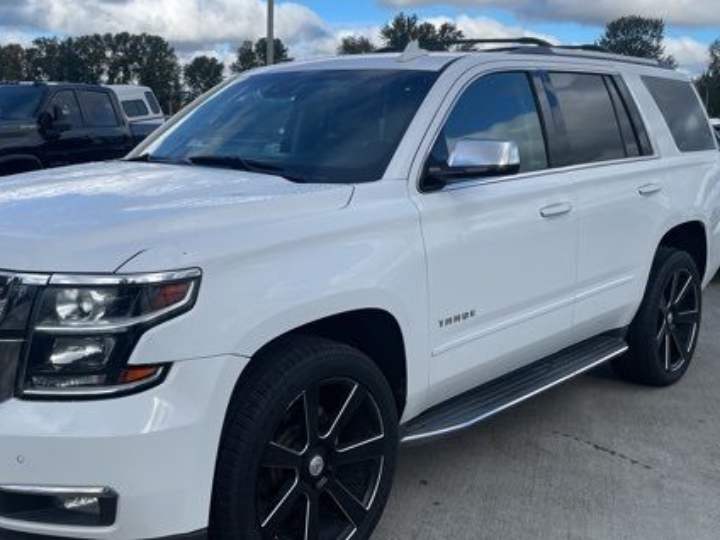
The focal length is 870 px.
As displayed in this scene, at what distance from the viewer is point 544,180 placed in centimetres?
407

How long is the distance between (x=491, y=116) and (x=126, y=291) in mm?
2111

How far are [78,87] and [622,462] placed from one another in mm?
8796

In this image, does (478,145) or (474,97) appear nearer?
(478,145)

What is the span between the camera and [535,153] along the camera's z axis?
414 centimetres

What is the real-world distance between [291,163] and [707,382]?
11.1 feet

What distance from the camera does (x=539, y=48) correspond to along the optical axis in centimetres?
465

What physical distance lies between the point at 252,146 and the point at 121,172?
1.92 ft

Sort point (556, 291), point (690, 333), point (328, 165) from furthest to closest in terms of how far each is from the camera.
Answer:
1. point (690, 333)
2. point (556, 291)
3. point (328, 165)

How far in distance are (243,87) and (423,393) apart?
1.93m

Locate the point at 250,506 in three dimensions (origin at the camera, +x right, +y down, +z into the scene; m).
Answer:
(-0.34, 0.73, 2.72)

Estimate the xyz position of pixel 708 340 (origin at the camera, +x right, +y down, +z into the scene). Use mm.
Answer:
(2571, 514, 6644)

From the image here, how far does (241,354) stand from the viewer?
259 cm

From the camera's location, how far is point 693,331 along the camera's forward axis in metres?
5.57

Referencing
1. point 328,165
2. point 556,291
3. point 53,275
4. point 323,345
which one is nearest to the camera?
point 53,275

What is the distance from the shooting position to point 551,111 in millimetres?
4313

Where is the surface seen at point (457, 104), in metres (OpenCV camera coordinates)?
(0.42, -0.71, 3.71)

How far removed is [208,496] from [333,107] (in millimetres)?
1889

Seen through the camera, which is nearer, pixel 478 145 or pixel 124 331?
pixel 124 331

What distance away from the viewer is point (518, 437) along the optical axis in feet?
14.9

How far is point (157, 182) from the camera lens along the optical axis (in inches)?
131

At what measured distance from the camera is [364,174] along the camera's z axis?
336 centimetres

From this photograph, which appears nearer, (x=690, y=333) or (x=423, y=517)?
(x=423, y=517)
